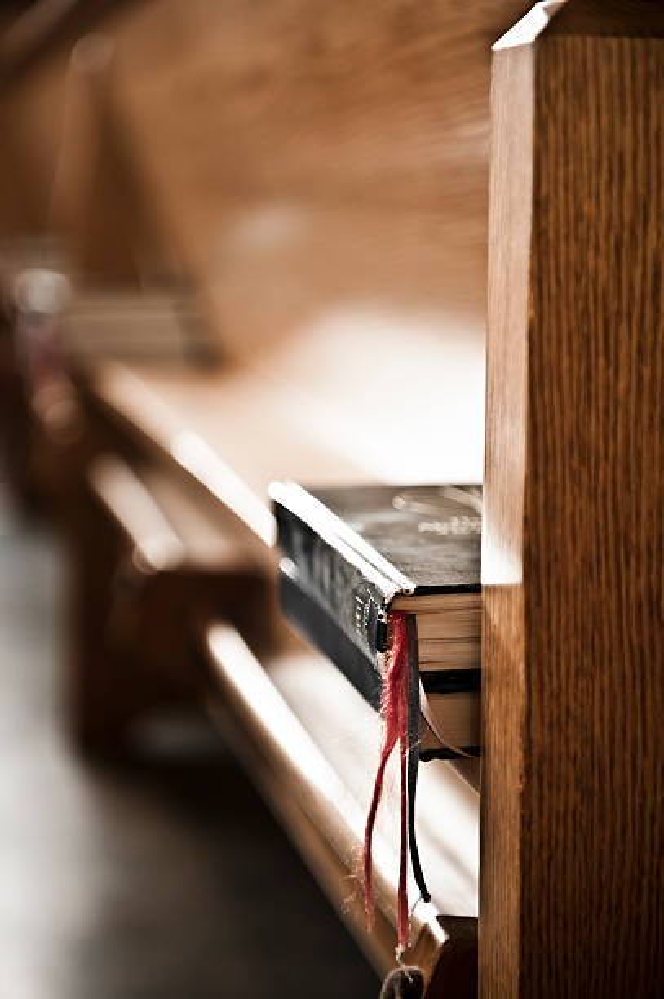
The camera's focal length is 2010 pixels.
[request] So how long's the frayed ribbon tassel in centimetres?
[reply] 16.8
[request] the depth at the book spine at column 335, row 583 in centimetres?
[reply] 109.5
[request] How far off is the frayed ribbon tassel from whoever took this picture in centimetres?
[reply] 101.8
[request] How far off is the frayed ribbon tassel at column 410, row 759 from the book spine at column 335, row 583 in centimetres?
[reply] 12.1
